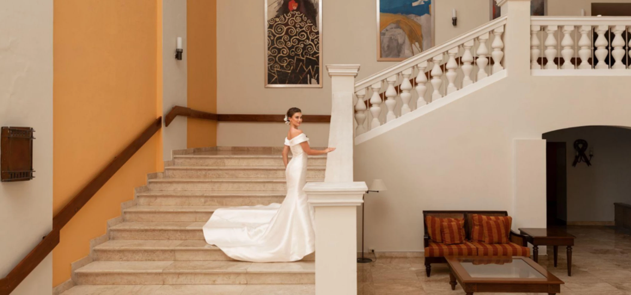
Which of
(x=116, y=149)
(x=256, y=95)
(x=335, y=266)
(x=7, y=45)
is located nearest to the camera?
(x=335, y=266)

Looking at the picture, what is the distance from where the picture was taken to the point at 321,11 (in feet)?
30.5

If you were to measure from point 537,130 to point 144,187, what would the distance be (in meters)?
5.43

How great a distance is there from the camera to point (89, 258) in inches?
195

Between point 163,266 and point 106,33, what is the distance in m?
2.62

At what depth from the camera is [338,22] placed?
9344 millimetres

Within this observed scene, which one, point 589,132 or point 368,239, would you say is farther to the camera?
point 589,132

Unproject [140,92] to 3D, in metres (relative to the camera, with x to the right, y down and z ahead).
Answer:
(-2.21, -0.69, 6.22)

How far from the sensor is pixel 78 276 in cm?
468

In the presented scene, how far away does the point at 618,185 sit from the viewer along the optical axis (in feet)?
33.8

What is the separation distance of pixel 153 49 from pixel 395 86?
11.1ft

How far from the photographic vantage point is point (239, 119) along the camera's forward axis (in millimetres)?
9391

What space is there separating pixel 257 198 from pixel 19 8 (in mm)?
3246

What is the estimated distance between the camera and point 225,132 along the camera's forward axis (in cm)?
943

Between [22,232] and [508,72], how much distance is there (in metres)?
6.11

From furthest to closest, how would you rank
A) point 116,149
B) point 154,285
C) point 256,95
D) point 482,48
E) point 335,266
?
1. point 256,95
2. point 482,48
3. point 116,149
4. point 154,285
5. point 335,266

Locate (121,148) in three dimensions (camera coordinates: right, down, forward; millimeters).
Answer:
(-2271, 11, 5781)

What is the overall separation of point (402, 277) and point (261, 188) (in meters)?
2.10

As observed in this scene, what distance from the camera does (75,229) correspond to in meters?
4.77

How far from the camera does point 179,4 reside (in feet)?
24.3

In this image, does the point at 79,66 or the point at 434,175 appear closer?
the point at 79,66

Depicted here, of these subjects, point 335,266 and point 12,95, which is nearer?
point 335,266

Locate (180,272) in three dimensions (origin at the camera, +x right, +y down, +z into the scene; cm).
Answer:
(-127, 117, 464)
